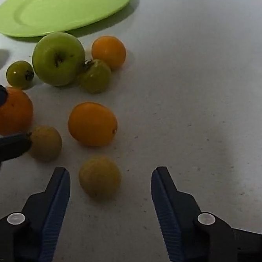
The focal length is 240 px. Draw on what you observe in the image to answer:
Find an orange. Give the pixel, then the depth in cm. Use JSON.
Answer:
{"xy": [93, 123], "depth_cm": 16.4}

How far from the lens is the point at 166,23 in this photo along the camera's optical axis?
0.930ft

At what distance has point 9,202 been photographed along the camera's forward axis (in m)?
0.15

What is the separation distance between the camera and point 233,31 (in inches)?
10.82

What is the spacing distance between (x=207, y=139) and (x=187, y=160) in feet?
0.09

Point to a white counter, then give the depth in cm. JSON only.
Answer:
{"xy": [244, 113], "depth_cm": 19.6}

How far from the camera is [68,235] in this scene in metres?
0.14

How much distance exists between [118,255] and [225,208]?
75 millimetres

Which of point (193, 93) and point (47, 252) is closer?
point (47, 252)

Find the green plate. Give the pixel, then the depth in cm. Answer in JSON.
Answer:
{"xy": [64, 3], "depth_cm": 32.4}

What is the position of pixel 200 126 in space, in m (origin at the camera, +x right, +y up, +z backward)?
(0.056, 0.003, -0.189)

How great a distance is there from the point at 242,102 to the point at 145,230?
139 millimetres

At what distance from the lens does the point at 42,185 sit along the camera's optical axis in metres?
0.16

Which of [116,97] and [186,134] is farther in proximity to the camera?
[116,97]

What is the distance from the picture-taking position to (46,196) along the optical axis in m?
0.09

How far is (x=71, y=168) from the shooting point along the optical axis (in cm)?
17.1

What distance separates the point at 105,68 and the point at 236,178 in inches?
5.42

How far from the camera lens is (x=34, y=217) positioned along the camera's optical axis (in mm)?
78

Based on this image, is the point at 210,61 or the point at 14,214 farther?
the point at 210,61

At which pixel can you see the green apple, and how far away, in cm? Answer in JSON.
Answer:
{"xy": [59, 58], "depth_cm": 19.1}

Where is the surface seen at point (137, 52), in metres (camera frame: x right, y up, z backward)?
(0.007, 0.083, -0.248)
